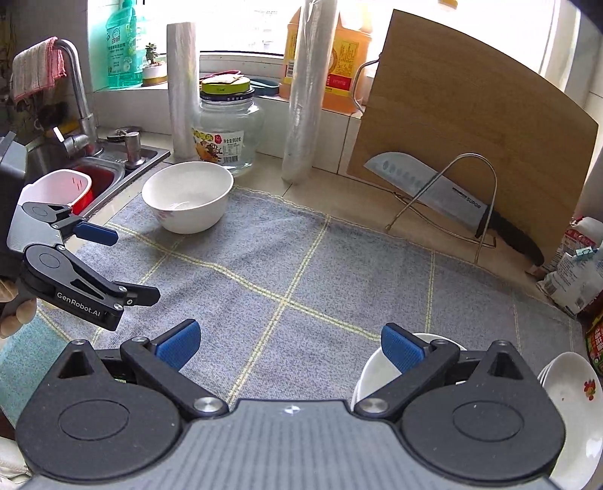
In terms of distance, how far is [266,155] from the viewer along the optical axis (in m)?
0.489

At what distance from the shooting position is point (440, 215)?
1.273 ft

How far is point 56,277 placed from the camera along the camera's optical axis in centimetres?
13.4

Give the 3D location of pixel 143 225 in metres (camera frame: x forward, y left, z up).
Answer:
(0.331, 0.193, 0.043)

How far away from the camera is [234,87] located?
0.334 meters

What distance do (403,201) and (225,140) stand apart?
26.5 centimetres

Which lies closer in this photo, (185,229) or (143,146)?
(185,229)

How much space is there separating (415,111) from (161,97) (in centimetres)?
49.1

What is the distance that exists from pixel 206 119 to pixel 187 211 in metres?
0.172

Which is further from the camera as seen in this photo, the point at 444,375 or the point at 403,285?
the point at 403,285

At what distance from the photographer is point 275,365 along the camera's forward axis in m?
0.233

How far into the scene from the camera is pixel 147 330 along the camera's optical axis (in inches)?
9.38

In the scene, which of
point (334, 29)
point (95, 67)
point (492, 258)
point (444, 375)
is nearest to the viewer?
point (444, 375)

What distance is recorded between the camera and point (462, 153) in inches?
10.71

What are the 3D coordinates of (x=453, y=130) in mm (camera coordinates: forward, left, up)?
(287, -207, 162)

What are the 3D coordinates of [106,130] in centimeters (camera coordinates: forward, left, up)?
(55.9, 48.1, 33.2)

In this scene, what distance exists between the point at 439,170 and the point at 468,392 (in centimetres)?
33.7

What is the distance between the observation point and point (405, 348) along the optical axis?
10.3 centimetres

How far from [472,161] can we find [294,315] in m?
0.292

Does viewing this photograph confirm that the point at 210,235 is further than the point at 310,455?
Yes

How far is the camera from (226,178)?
0.335 metres

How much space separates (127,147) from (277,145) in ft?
0.912

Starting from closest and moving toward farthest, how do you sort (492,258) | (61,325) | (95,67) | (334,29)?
(61,325) → (334,29) → (492,258) → (95,67)
